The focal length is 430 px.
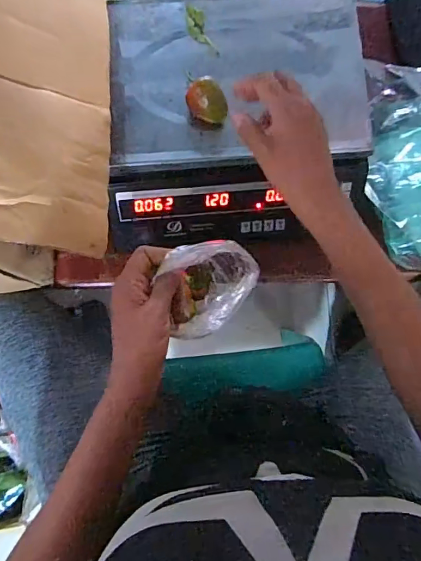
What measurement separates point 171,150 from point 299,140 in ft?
0.687

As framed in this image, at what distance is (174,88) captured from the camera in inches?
20.91

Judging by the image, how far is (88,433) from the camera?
0.355 meters

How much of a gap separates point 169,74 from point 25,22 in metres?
0.173

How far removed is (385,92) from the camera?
65.2cm

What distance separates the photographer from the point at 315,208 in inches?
15.16

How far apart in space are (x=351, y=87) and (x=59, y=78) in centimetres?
34.1

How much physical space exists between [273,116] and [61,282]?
37.5 centimetres

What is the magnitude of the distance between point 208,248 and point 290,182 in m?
0.098

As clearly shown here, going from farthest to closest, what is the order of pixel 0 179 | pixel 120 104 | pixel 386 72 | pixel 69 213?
pixel 386 72
pixel 120 104
pixel 69 213
pixel 0 179

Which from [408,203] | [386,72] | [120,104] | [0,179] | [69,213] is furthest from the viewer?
[386,72]

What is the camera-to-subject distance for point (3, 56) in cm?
40.0

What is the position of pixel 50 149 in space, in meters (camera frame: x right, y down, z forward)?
(-0.153, -0.125, 0.407)

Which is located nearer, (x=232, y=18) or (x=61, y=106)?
(x=61, y=106)

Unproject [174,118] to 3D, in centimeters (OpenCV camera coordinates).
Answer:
(-4.5, -20.0, 52.8)

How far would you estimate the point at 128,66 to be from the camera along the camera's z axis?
0.524m

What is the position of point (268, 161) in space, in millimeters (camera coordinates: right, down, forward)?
(52, -107, 385)

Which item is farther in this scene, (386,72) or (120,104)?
(386,72)

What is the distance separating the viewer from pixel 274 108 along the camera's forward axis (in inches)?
14.88

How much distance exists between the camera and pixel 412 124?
630 millimetres

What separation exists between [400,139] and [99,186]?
443mm

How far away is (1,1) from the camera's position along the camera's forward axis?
0.404 metres

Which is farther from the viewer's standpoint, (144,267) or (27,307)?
(27,307)
